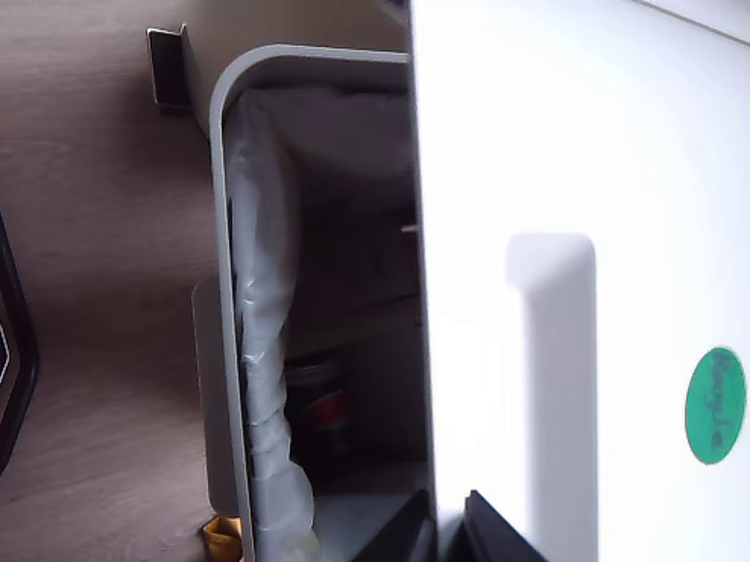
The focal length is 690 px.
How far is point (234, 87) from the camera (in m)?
0.24
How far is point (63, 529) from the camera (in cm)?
85.0
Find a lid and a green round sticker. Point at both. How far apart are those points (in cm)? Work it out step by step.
Lid: at (624, 304), depth ≈ 18.1 cm
Green round sticker: at (712, 406), depth ≈ 21.1 cm
Difference in the image plane ≈ 4.5 cm
Depth difference = 21.1 - 18.1 = 3.0 cm
Distance = sqrt(difference in the image plane^2 + depth difference^2) = sqrt(4.5^2 + 3.0^2) = 5.4 cm
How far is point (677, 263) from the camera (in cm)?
19.5
